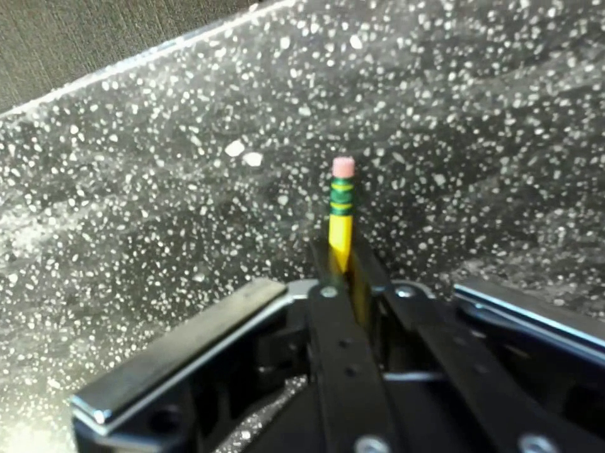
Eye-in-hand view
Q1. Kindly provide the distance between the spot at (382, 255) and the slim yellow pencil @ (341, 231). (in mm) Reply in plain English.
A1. The spot at (382, 255) and the slim yellow pencil @ (341, 231) are 23 millimetres apart.

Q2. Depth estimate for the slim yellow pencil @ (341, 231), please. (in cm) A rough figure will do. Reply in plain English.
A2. The distance between the lens and the slim yellow pencil @ (341, 231) is 16 centimetres.

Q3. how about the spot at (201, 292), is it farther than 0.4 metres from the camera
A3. no

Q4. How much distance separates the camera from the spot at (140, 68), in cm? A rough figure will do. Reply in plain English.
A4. Along the camera's viewing axis, the spot at (140, 68) is 16 centimetres out.

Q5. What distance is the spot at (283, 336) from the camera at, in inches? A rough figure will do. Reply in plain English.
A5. From the viewpoint of this photo, the spot at (283, 336) is 5 inches away.

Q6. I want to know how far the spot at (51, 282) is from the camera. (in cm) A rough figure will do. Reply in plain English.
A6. The z-distance from the camera to the spot at (51, 282) is 18 centimetres.

